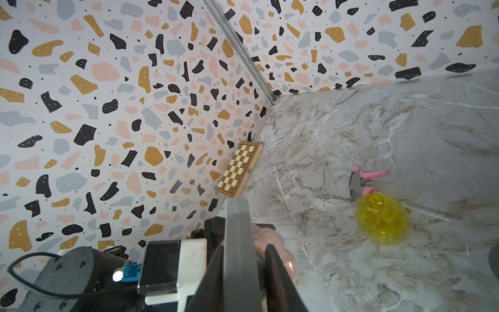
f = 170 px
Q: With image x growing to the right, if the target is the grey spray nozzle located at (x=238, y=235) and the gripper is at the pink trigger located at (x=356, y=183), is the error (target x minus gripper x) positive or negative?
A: negative
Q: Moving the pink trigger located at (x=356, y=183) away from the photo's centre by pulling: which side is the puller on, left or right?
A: right
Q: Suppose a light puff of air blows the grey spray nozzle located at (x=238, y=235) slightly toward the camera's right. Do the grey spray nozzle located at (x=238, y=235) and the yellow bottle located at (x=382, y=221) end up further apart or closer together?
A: closer together
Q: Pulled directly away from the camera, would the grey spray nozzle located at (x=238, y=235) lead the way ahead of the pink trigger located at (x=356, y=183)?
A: no
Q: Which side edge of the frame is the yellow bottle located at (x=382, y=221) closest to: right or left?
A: right
